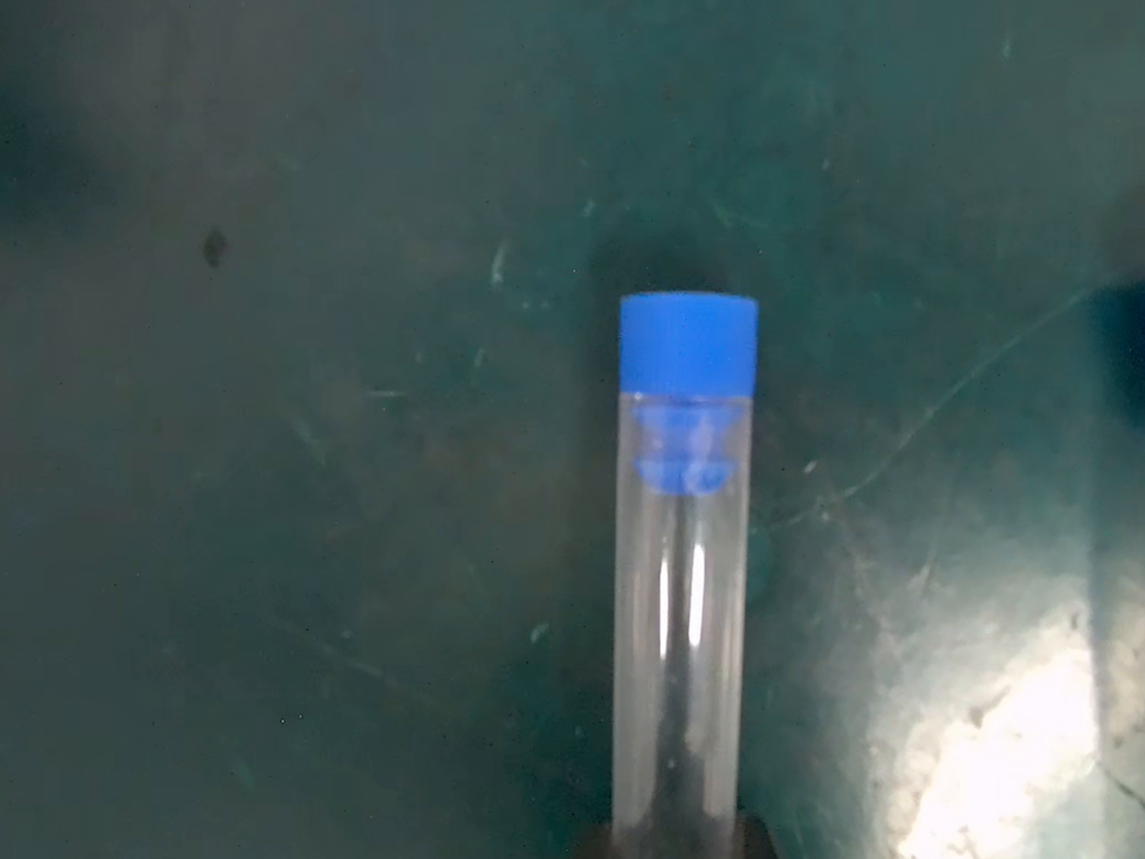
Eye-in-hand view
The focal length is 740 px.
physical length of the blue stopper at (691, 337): 0.014 metres
